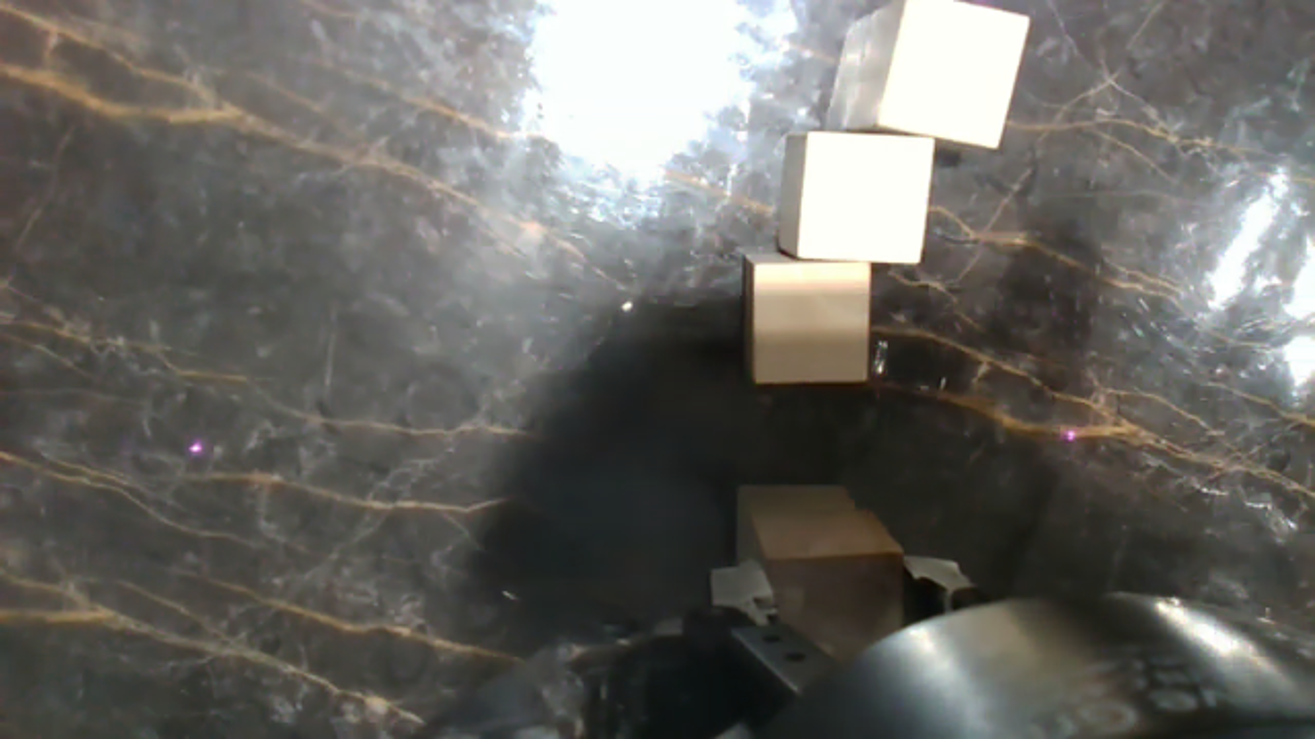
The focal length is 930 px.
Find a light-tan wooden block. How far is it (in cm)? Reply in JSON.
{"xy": [806, 296], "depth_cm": 22.5}
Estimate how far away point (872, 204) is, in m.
0.22
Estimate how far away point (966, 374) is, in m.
0.26
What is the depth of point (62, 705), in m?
0.27
